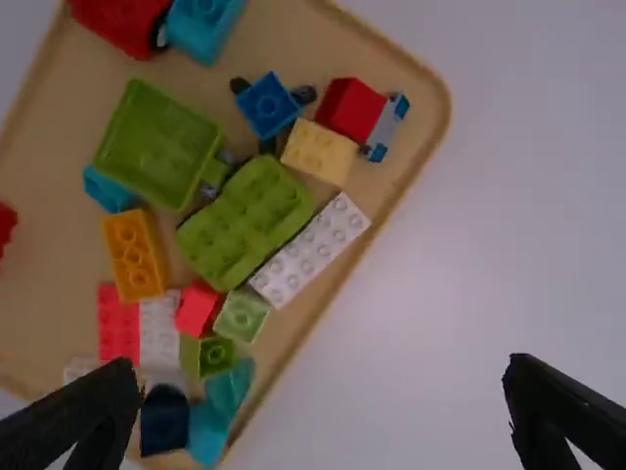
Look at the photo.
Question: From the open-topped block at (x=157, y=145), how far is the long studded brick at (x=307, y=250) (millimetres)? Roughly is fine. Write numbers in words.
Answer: One hundred twenty-two millimetres

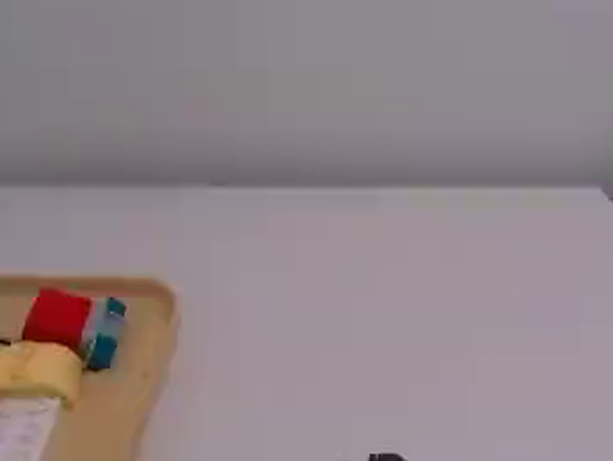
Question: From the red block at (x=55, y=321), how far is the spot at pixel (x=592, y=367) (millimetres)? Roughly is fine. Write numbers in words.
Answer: Two hundred ninety-seven millimetres

